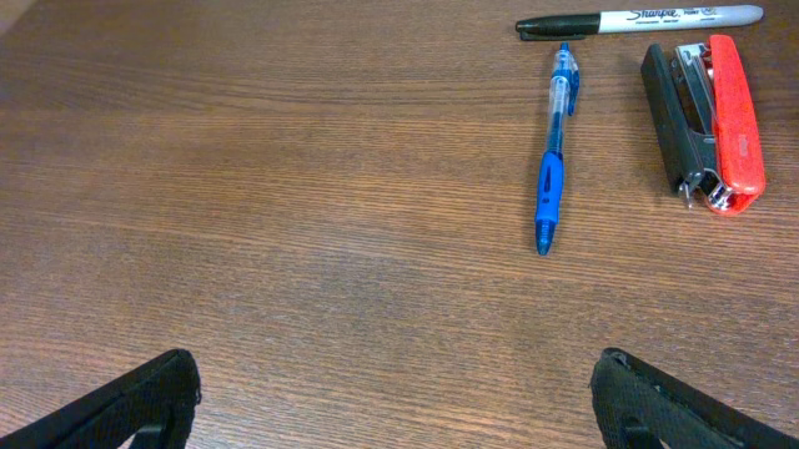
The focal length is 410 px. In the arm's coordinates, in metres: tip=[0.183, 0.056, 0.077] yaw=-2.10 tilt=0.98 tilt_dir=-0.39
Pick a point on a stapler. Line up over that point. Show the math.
Stapler: pixel (694, 81)
Spot straight below the gripper: (439, 407)
Gap right in the image ≈ 0.139 m
Gap up in the image ≈ 0.150 m
Image right, in the arm's axes = (cos(yaw), sin(yaw)) = (cos(-2.10), sin(-2.10)) = (-0.505, -0.863)
Image up, in the arm's axes = (-sin(yaw), cos(yaw)) = (0.863, -0.505)
Move = gap right × image right + gap up × image up = 0.139 × (-0.505, -0.863) + 0.150 × (0.863, -0.505) = (0.059, -0.196) m
Goal = tip + move = (0.183, 0.056) + (0.059, -0.196) = (0.242, -0.140) m
Distance to move = √(0.059² + (-0.196)²) = 0.205 m
Lined up before moving (within 0.02 m)? 0.205 ≥ 0.02, so no
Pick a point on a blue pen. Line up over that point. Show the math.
Blue pen: pixel (564, 85)
Spot straight below the gripper: (439, 407)
Gap right in the image ≈ 0.080 m
Gap up in the image ≈ 0.168 m
Image right, in the arm's axes = (cos(yaw), sin(yaw)) = (cos(-2.10), sin(-2.10)) = (-0.505, -0.863)
Image up, in the arm's axes = (-sin(yaw), cos(yaw)) = (0.863, -0.505)
Move = gap right × image right + gap up × image up = 0.080 × (-0.505, -0.863) + 0.168 × (0.863, -0.505) = (0.105, -0.154) m
Goal = tip + move = (0.183, 0.056) + (0.105, -0.154) = (0.288, -0.098) m
Distance to move = √(0.105² + (-0.154)²) = 0.186 m
Lined up before moving (within 0.02 m)? 0.186 ≥ 0.02, so no
